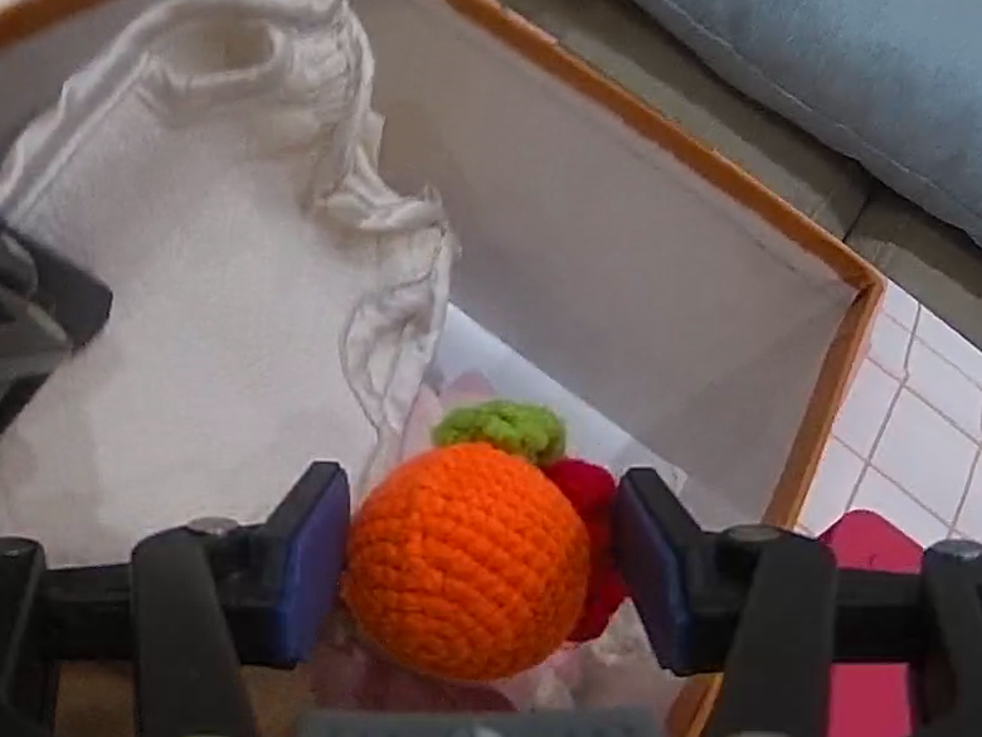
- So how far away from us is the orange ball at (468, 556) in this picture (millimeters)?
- 128 millimeters
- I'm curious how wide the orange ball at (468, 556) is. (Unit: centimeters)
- 3.6 centimeters
